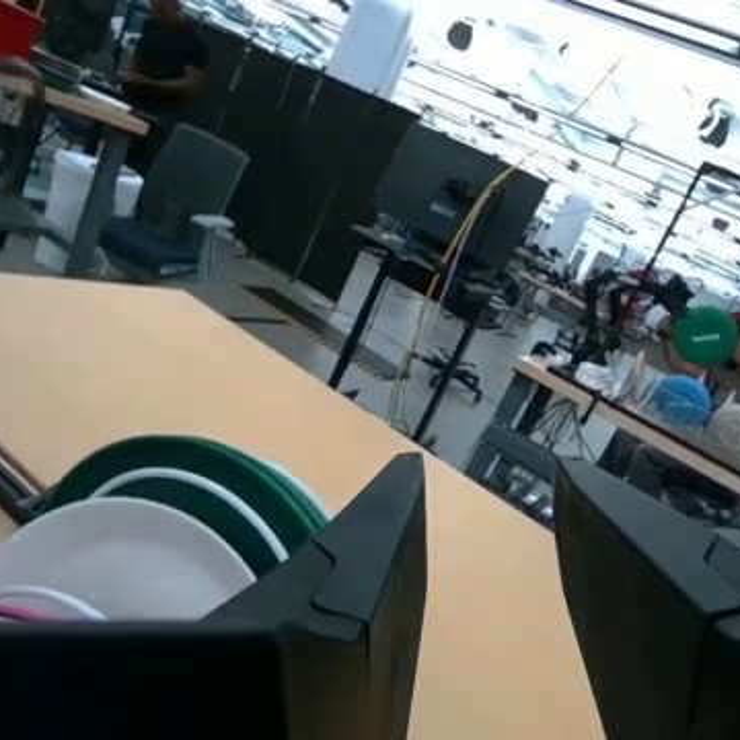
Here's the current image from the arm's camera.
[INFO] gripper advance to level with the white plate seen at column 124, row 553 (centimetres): 23
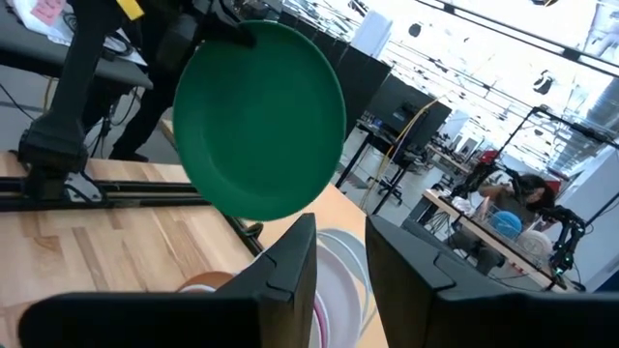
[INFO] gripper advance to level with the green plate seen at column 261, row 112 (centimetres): 33
